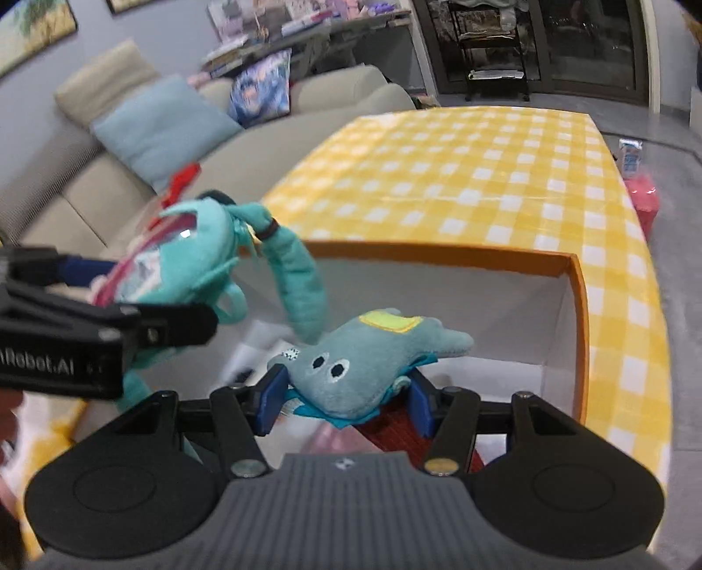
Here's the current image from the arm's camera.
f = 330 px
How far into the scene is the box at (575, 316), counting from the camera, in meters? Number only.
0.130
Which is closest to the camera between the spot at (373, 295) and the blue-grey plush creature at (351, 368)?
blue-grey plush creature at (351, 368)
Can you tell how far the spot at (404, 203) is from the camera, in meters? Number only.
0.419
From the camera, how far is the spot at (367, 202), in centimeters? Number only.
45.0
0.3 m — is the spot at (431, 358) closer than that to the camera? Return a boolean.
True
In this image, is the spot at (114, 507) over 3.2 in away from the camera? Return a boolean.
False
